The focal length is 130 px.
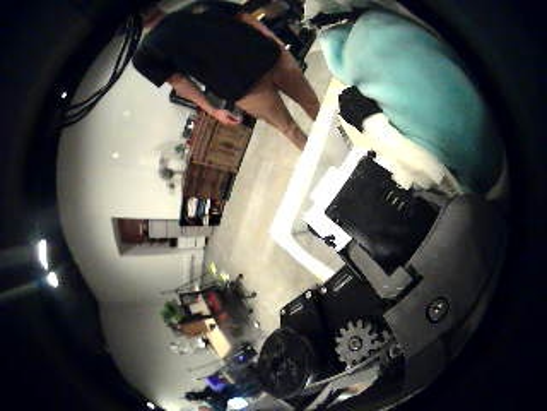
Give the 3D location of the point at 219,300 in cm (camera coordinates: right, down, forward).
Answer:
(-75.3, 141.6, 148.8)

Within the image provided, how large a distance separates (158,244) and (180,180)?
1.701 meters

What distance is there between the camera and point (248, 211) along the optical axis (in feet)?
6.148

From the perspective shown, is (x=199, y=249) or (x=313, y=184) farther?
(x=199, y=249)

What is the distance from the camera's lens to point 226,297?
5.724 ft

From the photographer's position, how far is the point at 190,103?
4.673 feet

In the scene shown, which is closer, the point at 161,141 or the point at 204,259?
the point at 161,141

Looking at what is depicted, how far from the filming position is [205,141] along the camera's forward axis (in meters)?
1.593

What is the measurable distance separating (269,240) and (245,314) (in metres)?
1.392

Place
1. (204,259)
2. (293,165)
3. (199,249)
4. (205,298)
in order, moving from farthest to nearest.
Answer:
(204,259) > (199,249) > (205,298) > (293,165)

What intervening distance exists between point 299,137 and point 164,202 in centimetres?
228.5

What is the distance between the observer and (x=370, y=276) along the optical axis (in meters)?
0.169

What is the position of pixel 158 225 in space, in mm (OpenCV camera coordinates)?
(-2086, 422, 1848)

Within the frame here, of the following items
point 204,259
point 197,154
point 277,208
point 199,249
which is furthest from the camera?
point 204,259

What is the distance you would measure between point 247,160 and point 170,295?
4.223m

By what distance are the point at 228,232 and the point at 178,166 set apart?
1.407m

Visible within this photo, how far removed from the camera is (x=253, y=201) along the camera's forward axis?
181.3cm

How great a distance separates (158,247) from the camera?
2228 mm

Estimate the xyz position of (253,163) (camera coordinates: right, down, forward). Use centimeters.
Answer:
(-27.2, -58.0, 188.3)

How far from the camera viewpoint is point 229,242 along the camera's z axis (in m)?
2.198

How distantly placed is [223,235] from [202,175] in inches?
47.60

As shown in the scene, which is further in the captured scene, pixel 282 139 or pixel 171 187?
pixel 171 187

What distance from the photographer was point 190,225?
2135 mm
